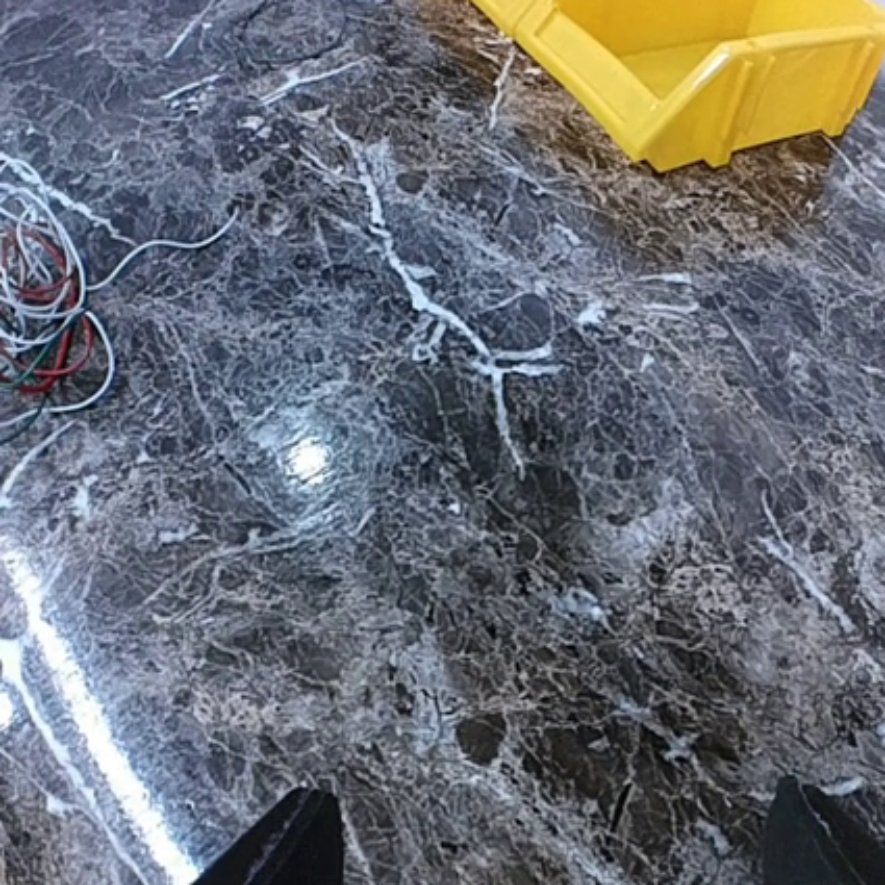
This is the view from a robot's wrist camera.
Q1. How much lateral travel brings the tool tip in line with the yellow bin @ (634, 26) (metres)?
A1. right by 0.046m

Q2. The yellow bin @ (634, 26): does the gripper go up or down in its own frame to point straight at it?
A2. up

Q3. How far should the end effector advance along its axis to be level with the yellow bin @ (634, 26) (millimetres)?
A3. 370mm

